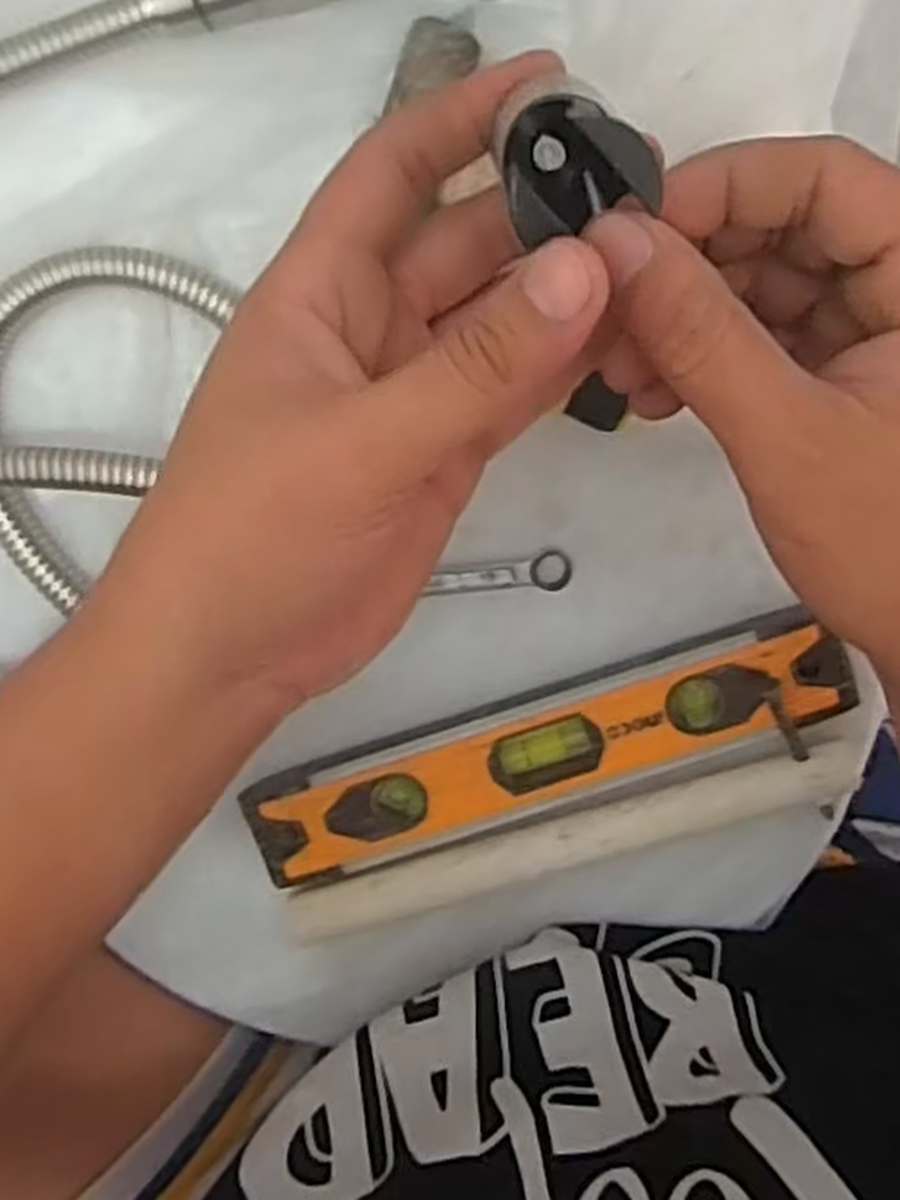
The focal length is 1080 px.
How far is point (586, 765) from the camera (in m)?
0.370
